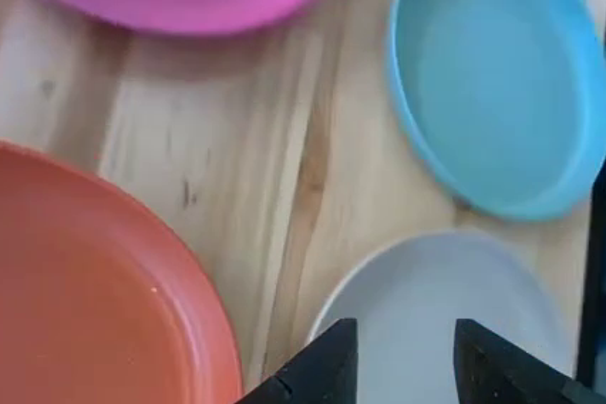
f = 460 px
Determine the left-right offset of the orange plate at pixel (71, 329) from the fingertips. Measure in m. Number only. Positive means right.
-0.133

Forward gap along the gripper's pointing direction between gripper tips and the orange plate, in m? Number only.
0.070

